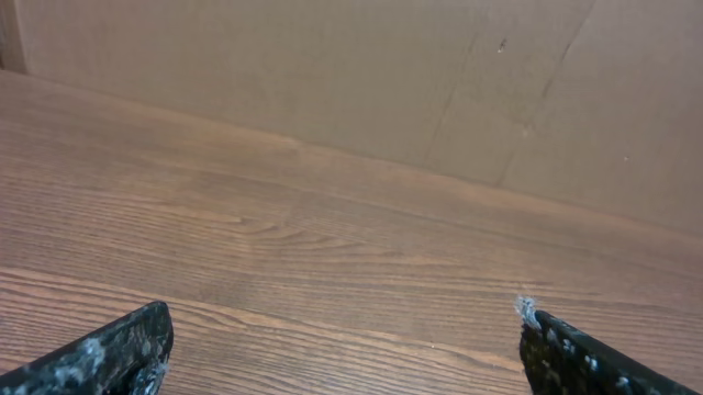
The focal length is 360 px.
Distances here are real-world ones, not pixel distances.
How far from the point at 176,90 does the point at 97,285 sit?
1.329 ft

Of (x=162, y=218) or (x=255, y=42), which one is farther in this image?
(x=255, y=42)

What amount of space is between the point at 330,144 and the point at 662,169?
60.1cm

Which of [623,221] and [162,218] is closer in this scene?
[162,218]

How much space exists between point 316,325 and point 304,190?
217 mm

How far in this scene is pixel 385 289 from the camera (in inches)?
13.95

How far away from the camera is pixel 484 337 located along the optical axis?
33.2cm

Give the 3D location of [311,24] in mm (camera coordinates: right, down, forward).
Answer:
(-62, -261, 534)

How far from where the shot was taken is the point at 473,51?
54.7 cm

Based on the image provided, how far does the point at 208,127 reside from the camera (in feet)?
1.87

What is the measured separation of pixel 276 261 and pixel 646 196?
0.70m

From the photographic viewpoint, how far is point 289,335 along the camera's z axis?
11.19 inches

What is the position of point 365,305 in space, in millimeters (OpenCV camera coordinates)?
(11, 99, 329)

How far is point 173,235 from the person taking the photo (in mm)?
346

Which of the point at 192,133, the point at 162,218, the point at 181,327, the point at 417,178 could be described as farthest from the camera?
the point at 417,178

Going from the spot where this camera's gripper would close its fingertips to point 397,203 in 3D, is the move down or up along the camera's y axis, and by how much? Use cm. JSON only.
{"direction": "up", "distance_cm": 2.6}

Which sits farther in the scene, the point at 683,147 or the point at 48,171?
the point at 683,147

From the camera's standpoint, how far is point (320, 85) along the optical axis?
0.58m

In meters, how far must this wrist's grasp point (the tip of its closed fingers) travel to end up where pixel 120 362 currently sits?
0.05

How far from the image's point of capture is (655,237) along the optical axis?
62.6 centimetres

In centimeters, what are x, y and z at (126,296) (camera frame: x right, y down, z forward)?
(-17.7, 7.7, 27.8)

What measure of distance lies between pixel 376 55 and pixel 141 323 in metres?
0.54

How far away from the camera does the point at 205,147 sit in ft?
1.67

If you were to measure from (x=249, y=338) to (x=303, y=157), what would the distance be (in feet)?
1.10

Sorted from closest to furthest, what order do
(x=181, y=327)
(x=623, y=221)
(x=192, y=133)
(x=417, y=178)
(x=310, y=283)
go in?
1. (x=181, y=327)
2. (x=310, y=283)
3. (x=192, y=133)
4. (x=417, y=178)
5. (x=623, y=221)

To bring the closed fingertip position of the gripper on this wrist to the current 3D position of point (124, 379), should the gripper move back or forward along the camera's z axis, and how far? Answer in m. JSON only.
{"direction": "back", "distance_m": 0.019}

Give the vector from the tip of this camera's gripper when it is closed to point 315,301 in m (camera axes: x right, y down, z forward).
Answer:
(-0.032, 0.059, 0.225)
